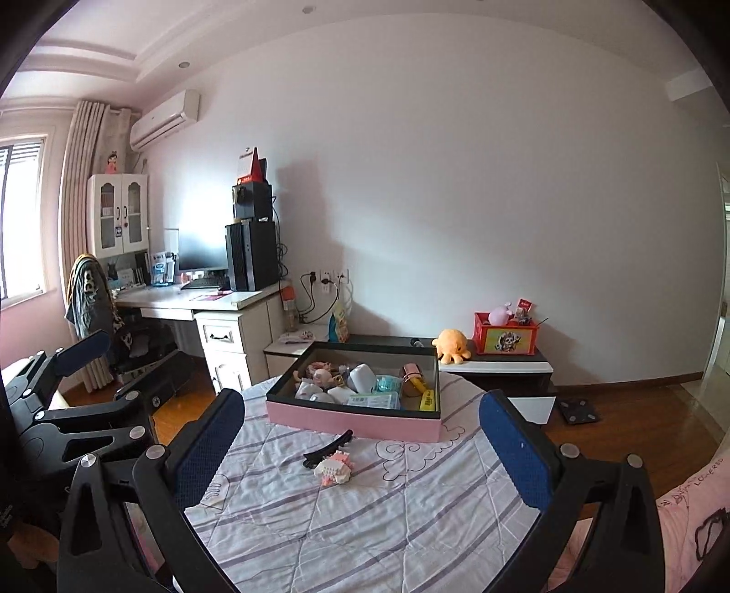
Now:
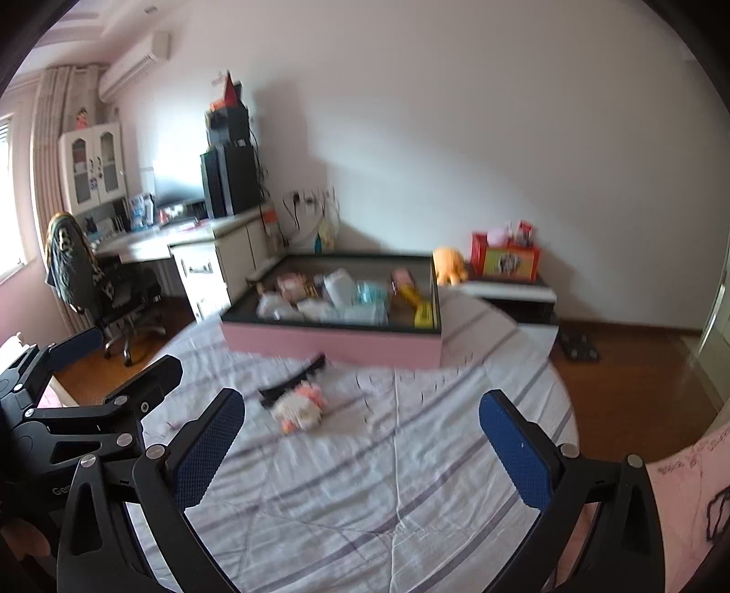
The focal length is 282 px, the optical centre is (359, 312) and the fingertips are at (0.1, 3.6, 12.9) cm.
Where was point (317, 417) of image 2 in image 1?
[348, 475]
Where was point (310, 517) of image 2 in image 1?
[345, 541]
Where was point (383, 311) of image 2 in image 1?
[397, 397]
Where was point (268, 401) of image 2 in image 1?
[312, 464]
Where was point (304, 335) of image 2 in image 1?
[334, 414]
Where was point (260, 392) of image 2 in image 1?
[303, 456]
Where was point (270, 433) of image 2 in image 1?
[312, 485]
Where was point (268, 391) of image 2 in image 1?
[308, 455]
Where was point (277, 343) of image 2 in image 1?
[312, 419]
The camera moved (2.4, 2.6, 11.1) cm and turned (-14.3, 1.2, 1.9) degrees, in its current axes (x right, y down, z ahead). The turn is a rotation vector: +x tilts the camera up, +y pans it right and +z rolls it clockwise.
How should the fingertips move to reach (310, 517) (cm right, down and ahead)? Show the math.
Match in image 1: (345, 541)
Lens distortion: too large to triangulate
Depth by eye ≈ 17.4 cm
Right of the camera ≈ -3.8 cm
Down from the camera ≈ 15.9 cm
From the fingertips = (right, down, depth) - fingertips = (-3.8, 15.9, 17.4) - (0.1, 3.6, 12.9) = (-3.9, 12.3, 4.5) cm
Between the fingers? no
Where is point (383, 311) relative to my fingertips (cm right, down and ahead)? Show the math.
Match in image 1: (397, 397)
Lens distortion: too large to triangulate
Depth by eye ≈ 34.4 cm
Right of the camera = (x - centre x) · depth / focal length = (383 - 359) · 34.4 / 282 = 2.9 cm
Down from the camera = (y - centre y) · depth / focal length = (311 - 312) · 34.4 / 282 = -0.1 cm
From the fingertips = (right, down, depth) - fingertips = (2.9, -0.1, 34.4) - (0.1, 3.6, 12.9) = (2.8, -3.7, 21.5) cm
Between the fingers? no
